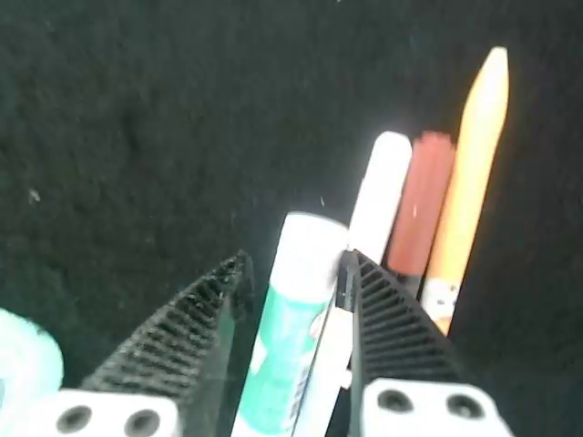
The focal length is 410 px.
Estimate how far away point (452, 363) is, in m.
0.09
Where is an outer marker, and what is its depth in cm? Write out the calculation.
Pixel: (474, 155)
Opposite edges: (448, 184), (485, 193)
Size in pixels = sqrt((485 - 448)^2 + (193 - 184)^2) = 38 px
Actual size: about 1.2 cm
Distance from the camera = focal length * actual size / size in pixels = 410 * 1.2 / 38 = 12.9 cm
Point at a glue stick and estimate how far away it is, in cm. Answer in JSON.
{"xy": [287, 345], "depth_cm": 12.6}
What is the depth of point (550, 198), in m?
0.13
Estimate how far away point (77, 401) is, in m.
0.07
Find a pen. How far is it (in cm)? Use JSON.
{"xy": [379, 196], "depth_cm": 12.8}
